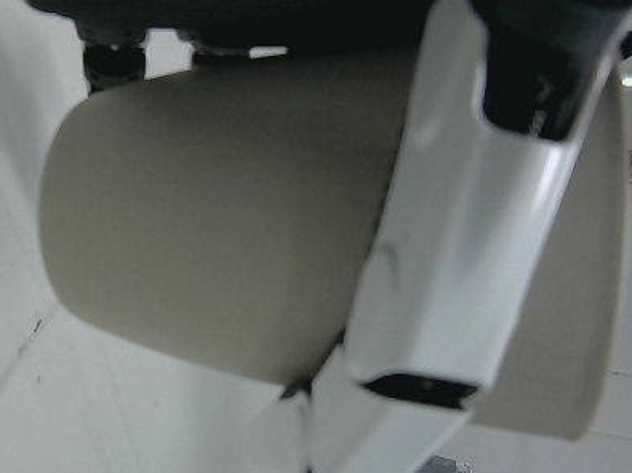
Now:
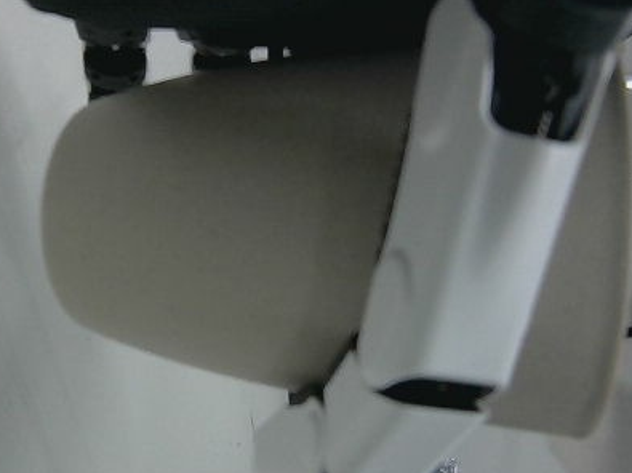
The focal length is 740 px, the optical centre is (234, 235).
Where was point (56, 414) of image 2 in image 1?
out of view
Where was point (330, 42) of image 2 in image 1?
on the gripper
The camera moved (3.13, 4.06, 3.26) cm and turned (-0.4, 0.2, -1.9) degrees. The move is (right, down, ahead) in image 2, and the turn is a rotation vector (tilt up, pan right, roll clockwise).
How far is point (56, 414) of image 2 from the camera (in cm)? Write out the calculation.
In image 1: out of view, so can't triangulate
Depth ≈ 41.9 cm
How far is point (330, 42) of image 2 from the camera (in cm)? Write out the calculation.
In image 1: it moves with the camera, so can't triangulate
Depth ≈ 10.5 cm
